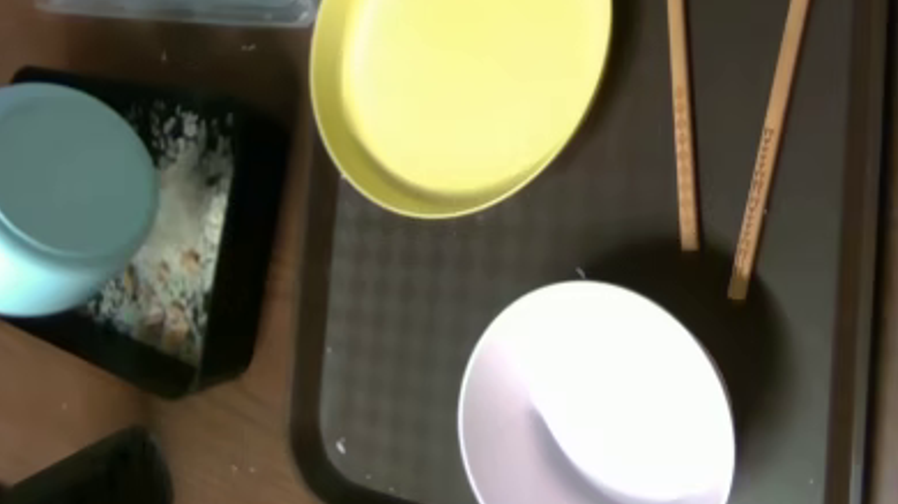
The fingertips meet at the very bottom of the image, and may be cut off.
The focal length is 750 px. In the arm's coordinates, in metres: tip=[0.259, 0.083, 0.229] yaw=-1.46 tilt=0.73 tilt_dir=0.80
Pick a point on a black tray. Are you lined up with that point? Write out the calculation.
Black tray: pixel (408, 281)
Going straight down, the gripper lands at: (815, 360)
Gap right in the image: about -0.205 m
Gap up in the image: about 0.032 m
Image right, in the arm's axes = (cos(yaw), sin(yaw)) = (cos(-1.46), sin(-1.46)) = (0.111, -0.994)
Image up, in the arm's axes = (-sin(yaw), cos(yaw)) = (0.994, 0.111)
Move = gap right * image right + gap up * image up = -0.205 * (0.111, -0.994) + 0.032 * (0.994, 0.111) = (0.009, 0.207) m
Target = tip + move = (0.259, 0.083) + (0.009, 0.207) = (0.268, 0.290) m
Distance to move = sqrt(0.009^2 + 0.207^2) = 0.207 m
Lined up (within 0.02 m)? 0.207 >= 0.02, so no
